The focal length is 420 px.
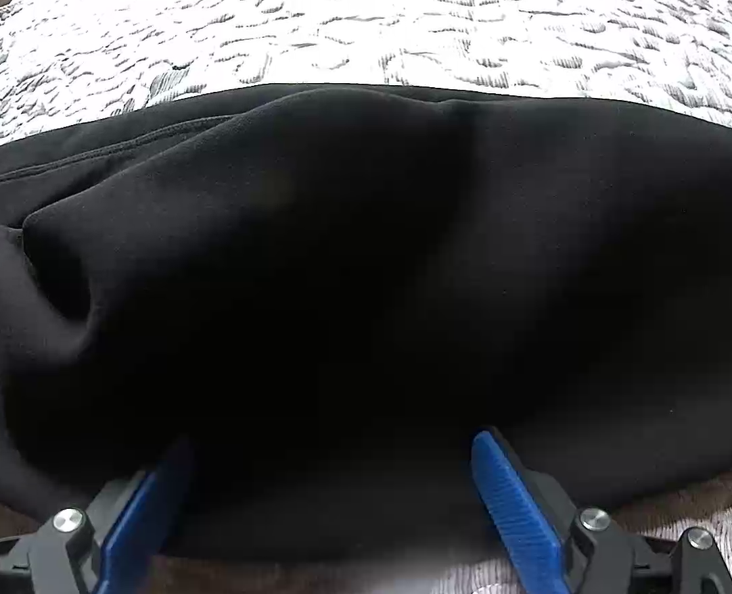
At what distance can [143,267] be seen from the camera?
80mm

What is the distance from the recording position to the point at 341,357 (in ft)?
0.33

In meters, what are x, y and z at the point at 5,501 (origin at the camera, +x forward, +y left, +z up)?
(0.090, 0.125, -0.069)

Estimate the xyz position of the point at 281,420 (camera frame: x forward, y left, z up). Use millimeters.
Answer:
(103, 22, -32)

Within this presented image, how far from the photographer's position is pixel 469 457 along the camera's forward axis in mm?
103

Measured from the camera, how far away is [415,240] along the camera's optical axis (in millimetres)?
99

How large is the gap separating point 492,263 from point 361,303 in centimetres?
3.3

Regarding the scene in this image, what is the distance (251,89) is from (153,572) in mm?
174

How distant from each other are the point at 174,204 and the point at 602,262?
0.10 metres

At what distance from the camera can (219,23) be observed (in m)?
0.19

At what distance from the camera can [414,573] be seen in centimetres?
9.5

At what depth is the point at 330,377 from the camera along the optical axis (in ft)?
0.34

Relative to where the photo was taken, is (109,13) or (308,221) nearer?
(308,221)

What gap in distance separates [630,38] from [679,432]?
180 mm

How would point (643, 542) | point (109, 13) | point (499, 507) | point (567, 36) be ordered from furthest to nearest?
point (109, 13) > point (567, 36) > point (499, 507) > point (643, 542)

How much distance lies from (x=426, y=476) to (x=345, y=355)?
0.128 feet

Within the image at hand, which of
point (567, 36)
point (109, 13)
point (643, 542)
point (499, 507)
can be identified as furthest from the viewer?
point (109, 13)

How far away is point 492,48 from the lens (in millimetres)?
151

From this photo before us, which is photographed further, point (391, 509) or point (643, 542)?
point (391, 509)

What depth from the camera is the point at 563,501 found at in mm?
75

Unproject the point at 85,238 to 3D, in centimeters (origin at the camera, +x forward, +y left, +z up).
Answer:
(8.3, 6.7, 1.5)

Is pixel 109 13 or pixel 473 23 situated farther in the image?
pixel 109 13

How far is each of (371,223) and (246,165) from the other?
31 mm
